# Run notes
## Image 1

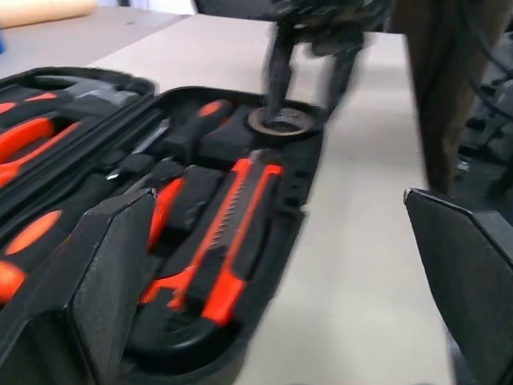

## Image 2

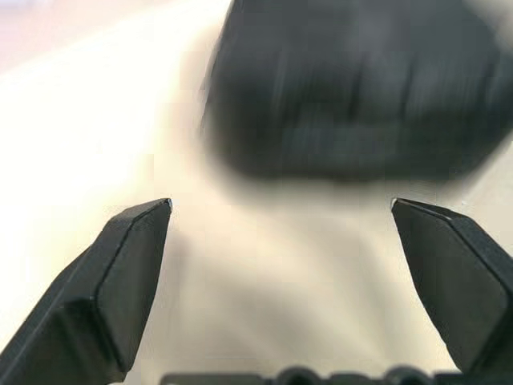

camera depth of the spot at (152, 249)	8.7 centimeters.
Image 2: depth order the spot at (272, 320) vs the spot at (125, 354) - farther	The spot at (272, 320).
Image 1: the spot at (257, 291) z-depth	16.4 centimeters.
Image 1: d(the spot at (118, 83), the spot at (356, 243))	25.2 centimeters.
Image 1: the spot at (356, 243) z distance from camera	21.8 centimeters.
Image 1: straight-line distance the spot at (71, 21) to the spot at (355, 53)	59.2 centimeters.
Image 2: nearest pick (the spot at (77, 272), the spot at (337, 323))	The spot at (77, 272).
